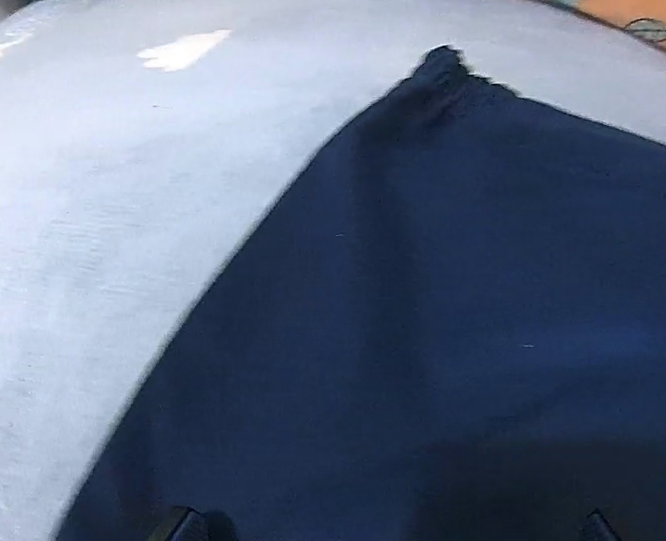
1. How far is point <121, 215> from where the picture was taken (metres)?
0.221 metres
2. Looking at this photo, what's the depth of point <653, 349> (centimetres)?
13.4 centimetres
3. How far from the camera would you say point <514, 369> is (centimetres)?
13.3 centimetres
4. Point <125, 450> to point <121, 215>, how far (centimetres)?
13.0 centimetres
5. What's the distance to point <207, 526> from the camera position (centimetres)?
11.0 centimetres
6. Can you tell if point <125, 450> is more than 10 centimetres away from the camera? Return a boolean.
True
